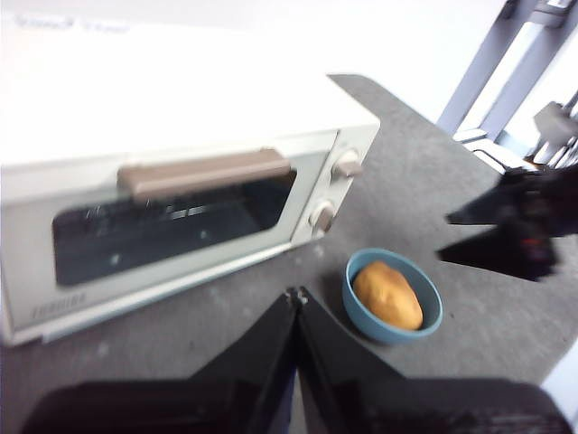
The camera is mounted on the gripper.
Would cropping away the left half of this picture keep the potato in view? yes
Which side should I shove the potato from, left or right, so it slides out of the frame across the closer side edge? left
